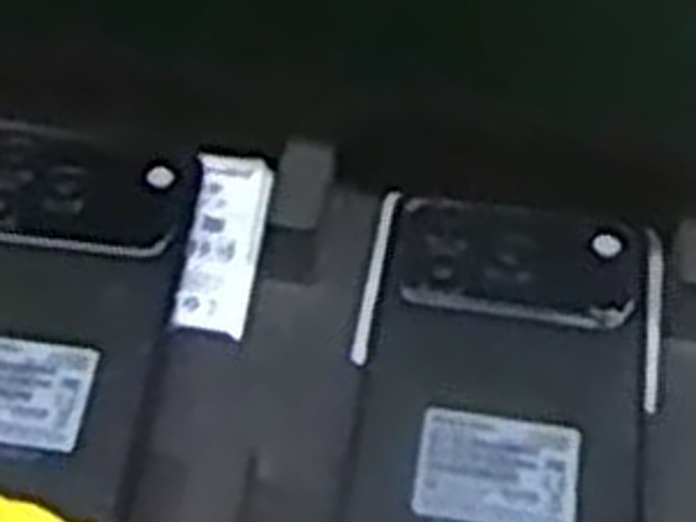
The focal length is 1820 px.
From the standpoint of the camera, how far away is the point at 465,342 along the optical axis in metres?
0.512

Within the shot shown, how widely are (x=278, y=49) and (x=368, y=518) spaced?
45.3cm

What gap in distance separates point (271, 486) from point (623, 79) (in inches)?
18.89

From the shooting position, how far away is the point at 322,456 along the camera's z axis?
484mm

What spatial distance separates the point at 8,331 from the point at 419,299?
11.7 centimetres

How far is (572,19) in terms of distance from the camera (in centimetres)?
89.4

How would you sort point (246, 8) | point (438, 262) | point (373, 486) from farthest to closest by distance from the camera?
point (246, 8), point (438, 262), point (373, 486)

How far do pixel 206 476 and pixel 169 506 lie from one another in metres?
0.015

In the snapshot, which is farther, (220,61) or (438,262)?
(220,61)

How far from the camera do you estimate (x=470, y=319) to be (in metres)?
0.517

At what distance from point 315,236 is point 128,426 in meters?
0.093

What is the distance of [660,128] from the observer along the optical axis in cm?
90.9

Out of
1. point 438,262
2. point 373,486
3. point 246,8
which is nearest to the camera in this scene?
point 373,486

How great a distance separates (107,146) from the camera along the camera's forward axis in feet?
1.831

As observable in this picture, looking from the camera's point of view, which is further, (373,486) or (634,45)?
(634,45)

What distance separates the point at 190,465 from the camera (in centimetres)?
47.6

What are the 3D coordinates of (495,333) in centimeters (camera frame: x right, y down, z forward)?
(4.1, 2.0, 51.4)

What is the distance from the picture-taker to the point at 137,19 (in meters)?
0.872

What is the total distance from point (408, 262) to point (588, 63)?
0.397m

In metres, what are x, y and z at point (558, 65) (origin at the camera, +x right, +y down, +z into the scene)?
(0.103, -0.096, 0.903)

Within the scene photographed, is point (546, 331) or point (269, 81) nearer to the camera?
point (546, 331)

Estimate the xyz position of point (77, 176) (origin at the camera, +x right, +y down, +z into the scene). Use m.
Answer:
(-0.082, -0.026, 0.547)

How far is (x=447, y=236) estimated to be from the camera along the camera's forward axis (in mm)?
539
